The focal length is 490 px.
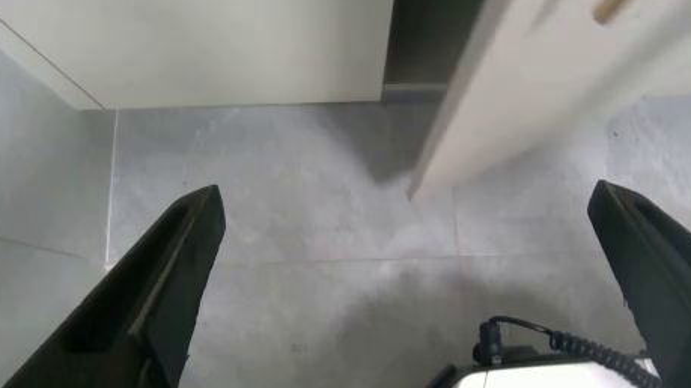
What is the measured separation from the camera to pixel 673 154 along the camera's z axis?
31.90 inches

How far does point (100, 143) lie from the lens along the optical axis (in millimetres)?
777

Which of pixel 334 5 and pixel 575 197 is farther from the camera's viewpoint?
pixel 575 197

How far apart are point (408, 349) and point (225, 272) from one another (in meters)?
0.311

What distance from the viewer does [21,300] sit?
0.594 metres

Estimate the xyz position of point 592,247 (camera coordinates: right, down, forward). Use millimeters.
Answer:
(406, 88, 779)

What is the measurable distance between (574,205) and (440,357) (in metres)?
0.335

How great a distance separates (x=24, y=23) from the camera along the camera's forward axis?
1.682ft

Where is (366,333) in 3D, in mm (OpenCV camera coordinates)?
(34, 216, 750)

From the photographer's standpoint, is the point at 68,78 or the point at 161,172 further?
the point at 161,172

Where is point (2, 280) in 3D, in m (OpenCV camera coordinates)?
(-0.383, 0.098, 0.563)

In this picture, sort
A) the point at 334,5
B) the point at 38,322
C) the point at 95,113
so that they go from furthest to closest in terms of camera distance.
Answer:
the point at 95,113 → the point at 38,322 → the point at 334,5

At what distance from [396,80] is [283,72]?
18.4cm

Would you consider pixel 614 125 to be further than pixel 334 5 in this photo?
Yes

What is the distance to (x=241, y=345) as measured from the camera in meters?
0.751

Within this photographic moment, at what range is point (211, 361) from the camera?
74.8 centimetres

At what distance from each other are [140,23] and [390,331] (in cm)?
52.9

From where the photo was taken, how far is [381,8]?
0.500m

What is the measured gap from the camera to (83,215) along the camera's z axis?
734 millimetres

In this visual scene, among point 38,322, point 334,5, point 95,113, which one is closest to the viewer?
point 334,5

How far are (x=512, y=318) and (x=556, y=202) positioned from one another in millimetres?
206

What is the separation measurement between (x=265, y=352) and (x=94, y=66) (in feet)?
1.485

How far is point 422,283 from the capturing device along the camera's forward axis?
76.6 cm
